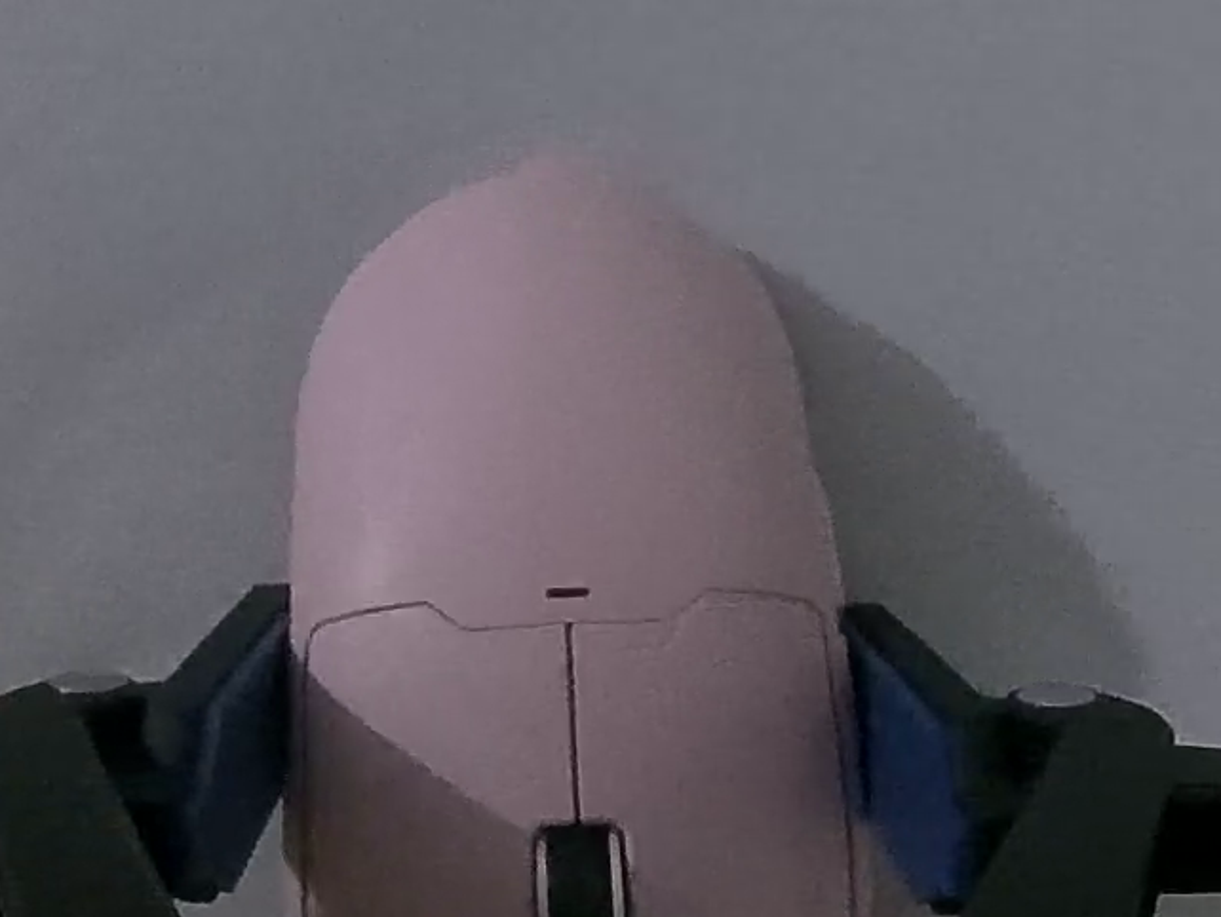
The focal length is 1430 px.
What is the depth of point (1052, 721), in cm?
9.3
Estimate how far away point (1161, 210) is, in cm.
18.0
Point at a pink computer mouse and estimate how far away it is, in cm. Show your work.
Position in the image: (558, 516)
Endpoints: (291, 591), (843, 586)
Size in the image = sqrt((843 - 291)**2 + (591 - 586)**2) = 552 px
True size ~ 5.0 cm
Distance = focal length * true size / size in the image = 1430 * 5.0 / 552 = 13.0 cm
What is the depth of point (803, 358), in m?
0.177
